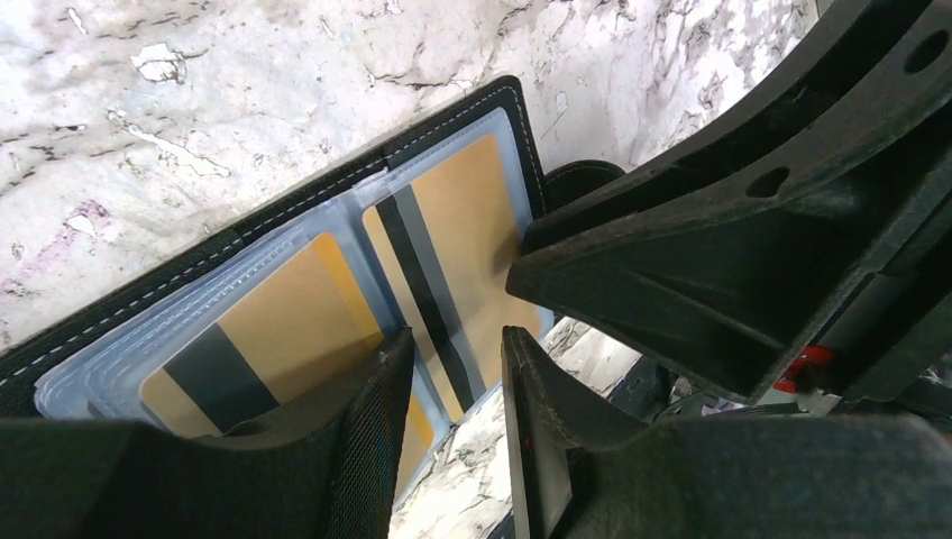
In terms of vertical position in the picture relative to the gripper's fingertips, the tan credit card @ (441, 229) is further up.
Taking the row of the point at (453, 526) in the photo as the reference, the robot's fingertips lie above it.
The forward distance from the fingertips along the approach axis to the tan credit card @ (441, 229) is 0.9 inches.
